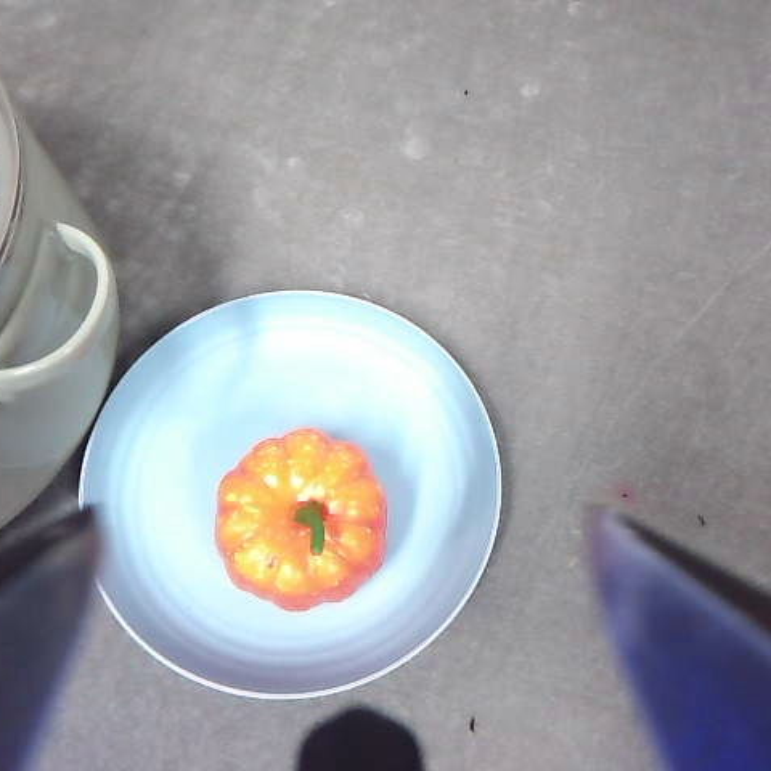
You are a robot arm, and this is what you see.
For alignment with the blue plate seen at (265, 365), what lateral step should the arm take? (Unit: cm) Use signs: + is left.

4.4

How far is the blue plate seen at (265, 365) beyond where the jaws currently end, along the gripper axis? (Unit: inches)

10.0

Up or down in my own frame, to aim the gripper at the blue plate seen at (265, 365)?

down

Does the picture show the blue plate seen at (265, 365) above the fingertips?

yes

